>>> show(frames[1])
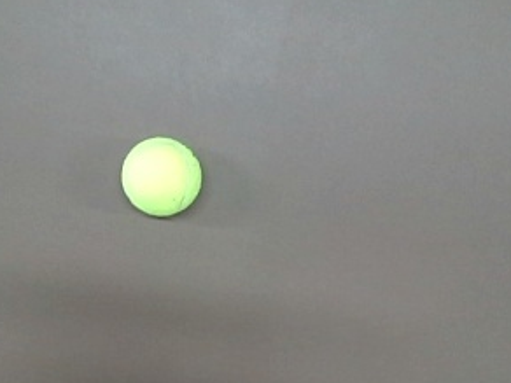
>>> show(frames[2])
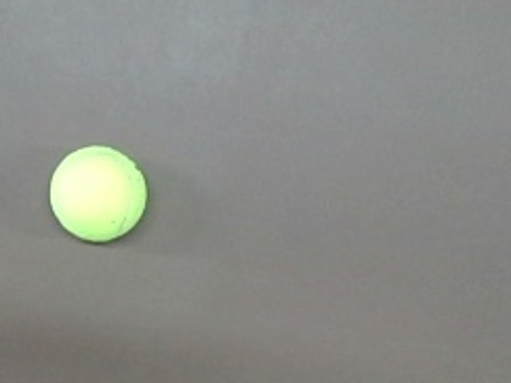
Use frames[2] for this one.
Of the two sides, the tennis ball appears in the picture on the left.
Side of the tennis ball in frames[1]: left.
